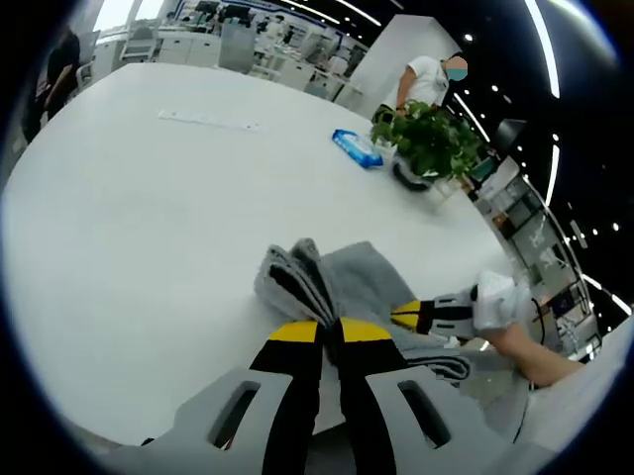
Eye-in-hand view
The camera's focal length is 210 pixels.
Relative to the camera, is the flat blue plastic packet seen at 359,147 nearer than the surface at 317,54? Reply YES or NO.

YES

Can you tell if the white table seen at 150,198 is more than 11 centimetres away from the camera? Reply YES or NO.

YES

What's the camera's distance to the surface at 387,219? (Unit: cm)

48.2 centimetres.

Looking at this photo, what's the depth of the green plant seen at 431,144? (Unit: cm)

About 55.7 centimetres from the camera.

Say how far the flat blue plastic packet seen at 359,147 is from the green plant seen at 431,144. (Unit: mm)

Estimated: 233 millimetres.

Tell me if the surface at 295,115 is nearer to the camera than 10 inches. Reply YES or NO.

NO

